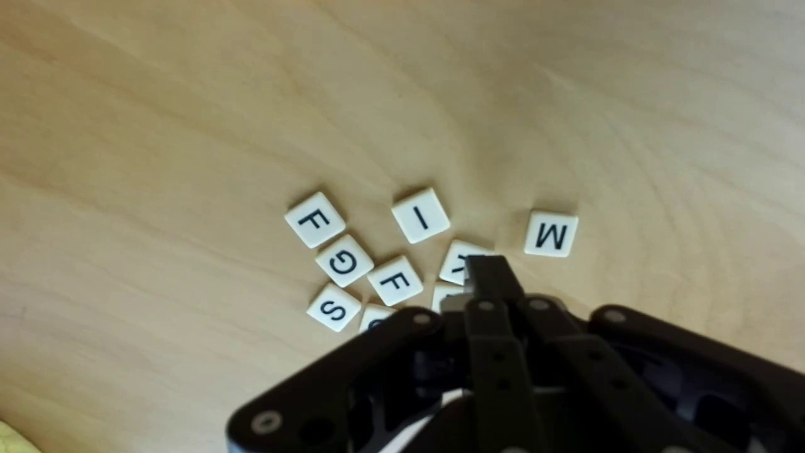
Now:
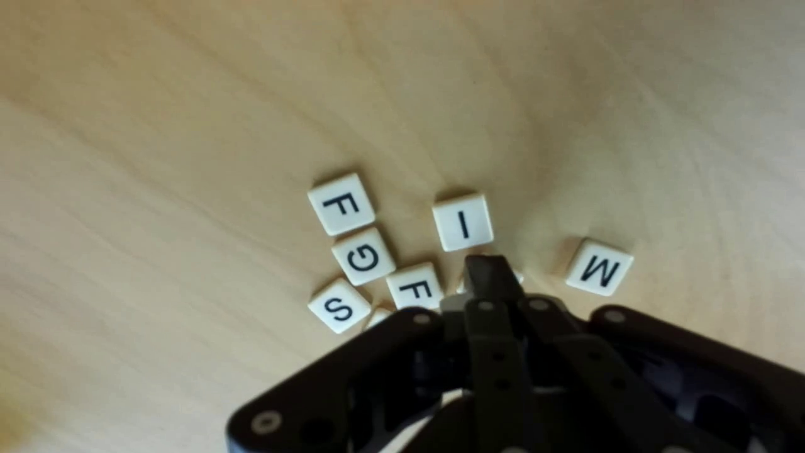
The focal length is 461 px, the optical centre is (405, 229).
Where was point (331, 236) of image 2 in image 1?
[312, 249]
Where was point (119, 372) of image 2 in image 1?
[166, 397]
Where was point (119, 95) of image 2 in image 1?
[118, 165]
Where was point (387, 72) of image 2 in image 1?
[325, 102]
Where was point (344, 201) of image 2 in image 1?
[316, 217]
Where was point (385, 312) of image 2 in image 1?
[375, 307]
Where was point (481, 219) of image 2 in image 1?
[435, 210]
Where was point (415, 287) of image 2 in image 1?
[393, 279]
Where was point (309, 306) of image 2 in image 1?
[308, 311]
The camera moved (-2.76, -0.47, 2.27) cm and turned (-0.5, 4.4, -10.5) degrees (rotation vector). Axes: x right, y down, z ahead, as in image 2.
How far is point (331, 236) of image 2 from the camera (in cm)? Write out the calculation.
In image 1: (312, 249)
Lens distortion: small
With the camera's turn undone = (312, 249) rotated by (0.5, -4.4, 10.5) degrees = (273, 224)
Disparity in x = 273 − 331 = -58 px
Pixels from centre = 273 − 405 = -132 px
Depth = (focal length × move right − pixels from centre × move ahead) ÷ disparity = (461 × (-2.76) − (-132) × 2.27) ÷ (-58) = (-1272.36 − (-299.64)) ÷ (-58) = -972.72 ÷ (-58) = 16.8 cm
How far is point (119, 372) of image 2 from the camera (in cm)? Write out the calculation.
In image 1: (166, 397)
Lens distortion: small
With the camera's turn undone = (166, 397) rotated by (0.5, -4.4, 10.5) degrees = (92, 349)
Disparity in x = 92 − 119 = -27 px
Pixels from centre = 92 − 405 = -313 px
Depth = (focal length × move right − pixels from centre × move ahead) ÷ disparity = (461 × (-2.76) − (-313) × 2.27) ÷ (-27) = (-1272.36 − (-710.51)) ÷ (-27) = -561.85 ÷ (-27) = 20.8 cm
